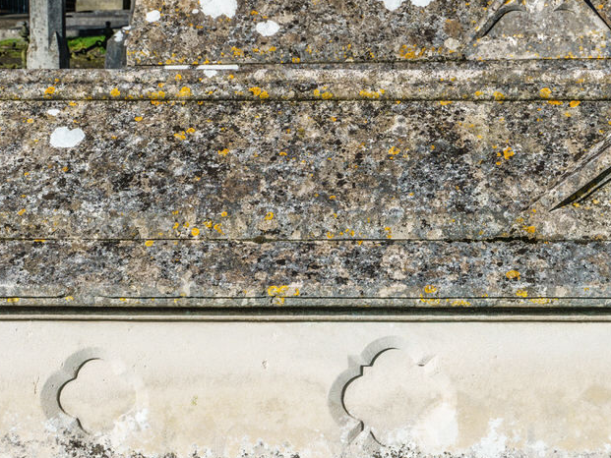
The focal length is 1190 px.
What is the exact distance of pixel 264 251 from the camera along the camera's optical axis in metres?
2.77

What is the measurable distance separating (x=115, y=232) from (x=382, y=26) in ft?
8.55

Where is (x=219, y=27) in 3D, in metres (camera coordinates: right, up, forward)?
(-0.36, 0.86, 5.08)

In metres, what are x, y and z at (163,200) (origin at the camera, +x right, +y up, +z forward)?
(-0.34, 0.07, 2.86)

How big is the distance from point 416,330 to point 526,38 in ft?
8.83

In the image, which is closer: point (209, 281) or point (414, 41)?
point (209, 281)

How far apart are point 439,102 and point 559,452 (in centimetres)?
91

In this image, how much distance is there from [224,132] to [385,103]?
41 cm

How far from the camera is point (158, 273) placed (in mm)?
2725

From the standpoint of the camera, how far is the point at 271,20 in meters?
5.13

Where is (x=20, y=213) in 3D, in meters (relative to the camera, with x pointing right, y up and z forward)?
(-0.68, 0.04, 2.88)

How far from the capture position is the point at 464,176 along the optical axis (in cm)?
285

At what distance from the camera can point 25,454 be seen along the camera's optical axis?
2925 mm

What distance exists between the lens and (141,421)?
9.51ft

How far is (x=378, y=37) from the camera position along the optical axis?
16.8 feet

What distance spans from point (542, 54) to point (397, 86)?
233 centimetres

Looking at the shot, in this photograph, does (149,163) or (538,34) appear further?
(538,34)

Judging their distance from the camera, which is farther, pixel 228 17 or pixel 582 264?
pixel 228 17

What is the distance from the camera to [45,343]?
288cm

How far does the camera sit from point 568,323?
2.76m

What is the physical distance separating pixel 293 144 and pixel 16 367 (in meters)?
0.85
